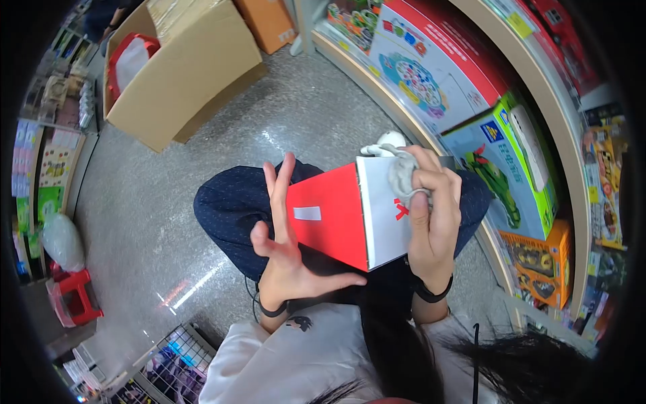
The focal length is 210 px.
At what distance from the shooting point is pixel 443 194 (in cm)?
14.9

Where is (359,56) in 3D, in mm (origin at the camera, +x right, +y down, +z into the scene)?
(98, -366, 430)

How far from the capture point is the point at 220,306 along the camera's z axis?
0.62 meters

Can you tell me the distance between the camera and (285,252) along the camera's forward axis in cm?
18.2

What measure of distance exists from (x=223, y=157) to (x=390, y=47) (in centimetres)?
56.1

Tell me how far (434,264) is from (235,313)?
71.4 cm

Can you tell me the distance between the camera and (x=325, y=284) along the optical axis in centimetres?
20.8

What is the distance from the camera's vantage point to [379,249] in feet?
0.58

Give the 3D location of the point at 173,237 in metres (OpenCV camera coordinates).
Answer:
(-0.553, 0.141, 0.615)

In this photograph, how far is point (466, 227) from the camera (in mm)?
354

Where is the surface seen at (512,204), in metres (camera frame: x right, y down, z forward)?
(0.433, 0.011, 0.314)

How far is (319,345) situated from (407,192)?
0.774 ft

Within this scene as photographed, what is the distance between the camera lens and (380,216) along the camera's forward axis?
178 millimetres

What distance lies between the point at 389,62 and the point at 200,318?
41.08 inches

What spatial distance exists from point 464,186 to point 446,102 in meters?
0.18

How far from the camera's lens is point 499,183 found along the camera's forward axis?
32.5cm

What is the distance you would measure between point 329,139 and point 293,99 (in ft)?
0.57

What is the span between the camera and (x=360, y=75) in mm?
507
